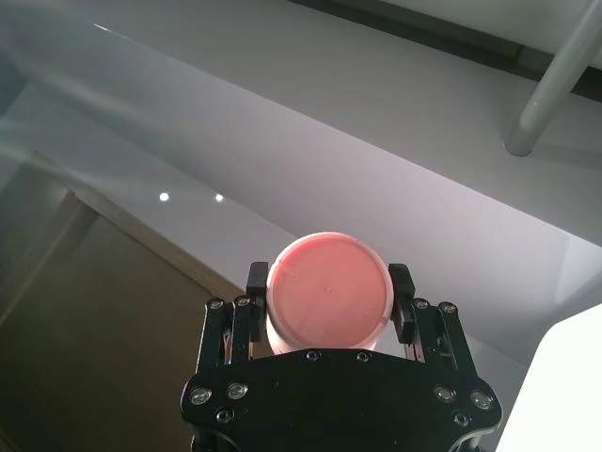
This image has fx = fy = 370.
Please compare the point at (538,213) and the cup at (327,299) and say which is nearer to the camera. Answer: The cup at (327,299)
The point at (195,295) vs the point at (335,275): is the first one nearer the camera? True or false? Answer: False
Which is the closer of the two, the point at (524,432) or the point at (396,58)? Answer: The point at (524,432)
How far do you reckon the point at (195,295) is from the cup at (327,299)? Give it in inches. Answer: 44.1 inches
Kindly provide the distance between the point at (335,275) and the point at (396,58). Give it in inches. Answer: 32.6 inches
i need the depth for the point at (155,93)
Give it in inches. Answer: 40.6 inches
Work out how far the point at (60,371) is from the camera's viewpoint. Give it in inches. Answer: 45.9 inches
